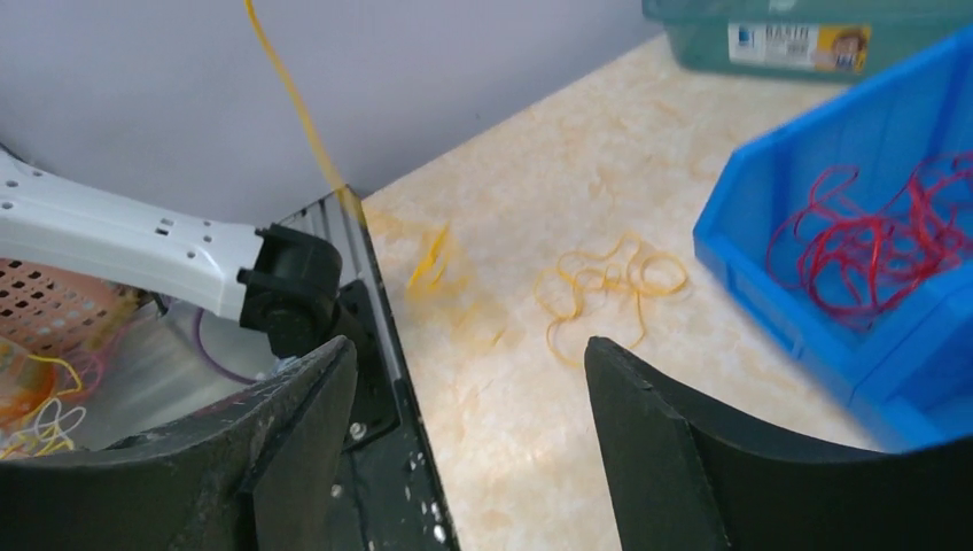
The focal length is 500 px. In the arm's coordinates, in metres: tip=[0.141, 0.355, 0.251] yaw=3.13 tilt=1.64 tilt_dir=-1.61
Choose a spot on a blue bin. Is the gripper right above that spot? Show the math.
Blue bin: pixel (896, 367)
Where the gripper would land: below the image
Error right in the image ≈ 0.170 m
Error up in the image ≈ 0.051 m
Image right, in the arm's axes = (cos(yaw), sin(yaw)) = (cos(3.13), sin(3.13)) = (-1.000, 0.012)
Image up, in the arm's axes = (-sin(yaw), cos(yaw)) = (-0.012, -1.000)
Move = error right * image right + error up * image up = 0.170 * (-1.000, 0.012) + 0.051 * (-0.012, -1.000) = (-0.171, -0.049) m
New position = tip + move = (0.141, 0.355) + (-0.171, -0.049) = (-0.030, 0.306) m
Length of the move = sqrt((-0.171)^2 + (-0.049)^2) = 0.178 m
Lined up (within 0.02 m)? 0.178 >= 0.02, so no
